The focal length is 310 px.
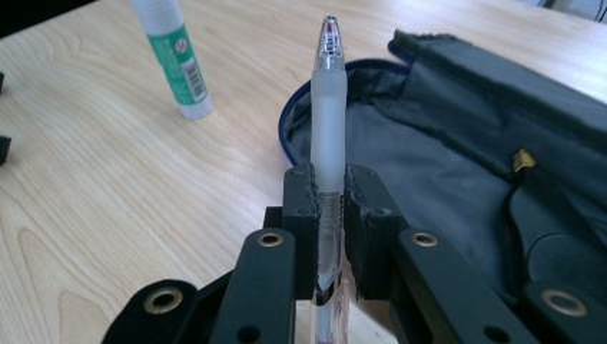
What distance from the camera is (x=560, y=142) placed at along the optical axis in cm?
16.7

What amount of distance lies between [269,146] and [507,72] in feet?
0.584

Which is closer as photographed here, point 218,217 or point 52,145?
point 218,217

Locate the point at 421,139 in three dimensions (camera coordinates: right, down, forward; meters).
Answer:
(0.081, -0.022, 0.212)

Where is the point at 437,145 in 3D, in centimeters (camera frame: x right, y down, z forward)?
(9.0, -1.8, 20.8)

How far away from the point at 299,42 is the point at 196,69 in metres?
0.124

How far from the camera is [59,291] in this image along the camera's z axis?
0.554 ft

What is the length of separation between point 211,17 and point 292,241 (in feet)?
1.125

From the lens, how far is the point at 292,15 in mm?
339

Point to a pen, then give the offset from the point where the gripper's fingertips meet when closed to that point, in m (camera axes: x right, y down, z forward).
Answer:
(327, 108), offset (0.000, -0.029, -0.003)

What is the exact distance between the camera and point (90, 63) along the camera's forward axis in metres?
0.298

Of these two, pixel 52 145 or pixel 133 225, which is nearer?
pixel 133 225

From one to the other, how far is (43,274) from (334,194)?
0.594 ft

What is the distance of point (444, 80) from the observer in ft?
0.668

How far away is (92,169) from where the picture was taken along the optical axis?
219 mm

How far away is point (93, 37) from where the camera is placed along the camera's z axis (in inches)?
12.85

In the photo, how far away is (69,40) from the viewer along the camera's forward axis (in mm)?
326

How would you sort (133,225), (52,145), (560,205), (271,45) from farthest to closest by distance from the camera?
(271,45) → (52,145) → (133,225) → (560,205)
